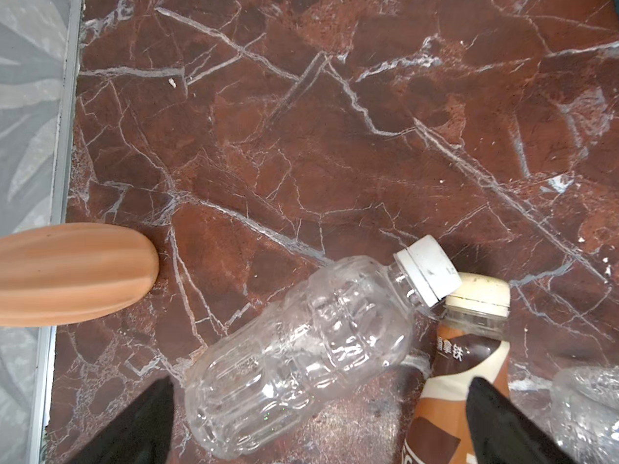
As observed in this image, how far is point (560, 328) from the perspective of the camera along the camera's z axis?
0.191 metres

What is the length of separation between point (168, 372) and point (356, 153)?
0.686ft

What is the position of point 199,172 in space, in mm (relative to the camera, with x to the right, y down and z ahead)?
(-84, -44, 254)

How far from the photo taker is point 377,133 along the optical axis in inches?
8.56

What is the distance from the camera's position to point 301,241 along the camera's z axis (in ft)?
0.762

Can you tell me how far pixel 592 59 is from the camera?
18.3 centimetres

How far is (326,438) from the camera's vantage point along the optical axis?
22.8 cm

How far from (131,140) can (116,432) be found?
0.248m

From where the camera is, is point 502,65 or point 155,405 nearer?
point 155,405

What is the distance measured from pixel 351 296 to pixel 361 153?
97mm

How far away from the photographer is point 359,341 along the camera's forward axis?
163mm

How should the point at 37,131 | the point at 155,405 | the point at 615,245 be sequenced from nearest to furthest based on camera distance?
the point at 155,405
the point at 615,245
the point at 37,131

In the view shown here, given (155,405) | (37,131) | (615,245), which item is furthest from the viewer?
(37,131)

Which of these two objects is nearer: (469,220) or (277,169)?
(469,220)

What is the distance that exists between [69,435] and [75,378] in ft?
0.144

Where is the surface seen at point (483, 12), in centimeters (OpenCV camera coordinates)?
(11.1, -13.1, 19.9)

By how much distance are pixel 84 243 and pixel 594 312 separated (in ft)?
0.990

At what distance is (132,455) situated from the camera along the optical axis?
0.260 ft

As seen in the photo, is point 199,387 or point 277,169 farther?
point 277,169

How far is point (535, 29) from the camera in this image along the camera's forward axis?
191 millimetres

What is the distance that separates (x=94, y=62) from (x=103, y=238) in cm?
16.4

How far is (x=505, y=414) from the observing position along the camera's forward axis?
78 mm

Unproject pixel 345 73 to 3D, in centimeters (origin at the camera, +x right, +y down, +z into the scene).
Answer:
(2.6, -10.4, 22.3)
